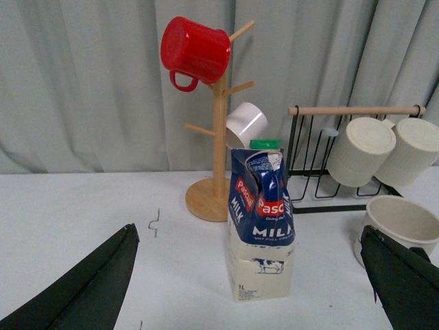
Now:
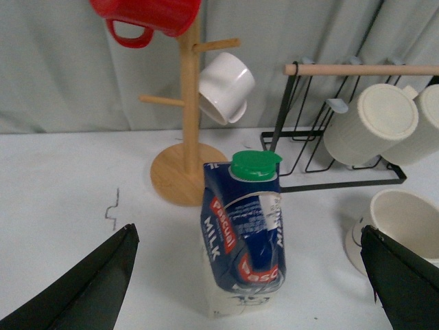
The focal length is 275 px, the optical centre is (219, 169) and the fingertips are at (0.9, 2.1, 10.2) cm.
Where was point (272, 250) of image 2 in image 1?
[277, 185]
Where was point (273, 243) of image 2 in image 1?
[278, 179]
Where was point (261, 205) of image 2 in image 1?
[269, 158]
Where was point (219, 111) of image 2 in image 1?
[241, 141]
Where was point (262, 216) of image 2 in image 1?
[269, 163]
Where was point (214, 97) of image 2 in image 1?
[238, 131]
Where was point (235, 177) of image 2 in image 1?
[251, 149]
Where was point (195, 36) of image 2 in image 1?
[224, 85]
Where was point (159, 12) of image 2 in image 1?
[203, 66]
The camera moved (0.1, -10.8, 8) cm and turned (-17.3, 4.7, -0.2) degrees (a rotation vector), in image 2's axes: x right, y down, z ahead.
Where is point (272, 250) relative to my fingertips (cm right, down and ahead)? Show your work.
Same point in image 1: (277, 185)
Lens distortion: small
With the camera's turn undone = (277, 185) rotated by (17.3, -4.7, 0.2) degrees = (255, 101)
Disparity in y = 101 - 250 = -149 px
Pixels from centre = 101 - 169 = -68 px
Depth = (focal length * move down - pixels from centre * move ahead) / disparity = (275 * (-10.8) - (-68) * 8) / (-149) = (-2970 - (-544)) / (-149) = -2426 / (-149) = 16.3 cm
Right of the camera = (x - centre x) * depth / focal length = (272 - 219) * 16.3 / 275 = 3.1 cm
Down from the camera = (y - centre y) * depth / focal length = (250 - 169) * 16.3 / 275 = 4.8 cm
Offset = (right, down, depth) - fingertips = (3.1, 4.8, 16.3) - (0.9, 2.1, 10.2) = (2.2, 2.7, 6.1) cm
Between the fingers? no
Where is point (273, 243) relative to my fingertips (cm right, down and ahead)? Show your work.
Same point in image 1: (278, 179)
Lens distortion: small
With the camera's turn undone = (278, 179) rotated by (17.3, -4.7, 0.2) degrees = (256, 95)
Disparity in y = 95 - 243 = -148 px
Pixels from centre = 95 - 169 = -74 px
Depth = (focal length * move down - pixels from centre * move ahead) / disparity = (275 * (-10.8) - (-74) * 8) / (-148) = (-2970 - (-592)) / (-148) = -2378 / (-148) = 16.1 cm
Right of the camera = (x - centre x) * depth / focal length = (273 - 219) * 16.1 / 275 = 3.2 cm
Down from the camera = (y - centre y) * depth / focal length = (243 - 169) * 16.1 / 275 = 4.3 cm
Offset = (right, down, depth) - fingertips = (3.2, 4.3, 16.1) - (0.9, 2.1, 10.2) = (2.3, 2.2, 5.9) cm
Between the fingers? no
